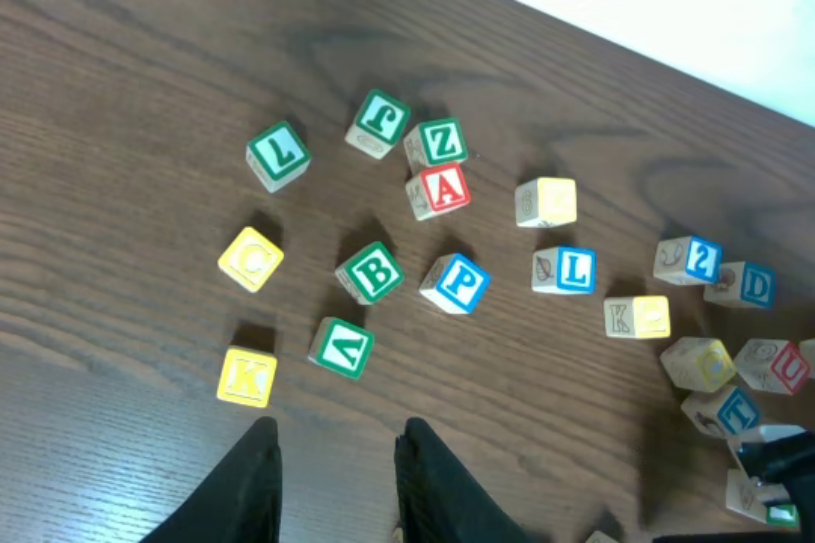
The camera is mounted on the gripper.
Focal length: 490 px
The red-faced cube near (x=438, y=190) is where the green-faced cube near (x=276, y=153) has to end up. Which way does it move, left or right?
right
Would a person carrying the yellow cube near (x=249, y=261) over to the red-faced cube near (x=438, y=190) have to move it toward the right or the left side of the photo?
right
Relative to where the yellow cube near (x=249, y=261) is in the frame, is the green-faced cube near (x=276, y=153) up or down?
up
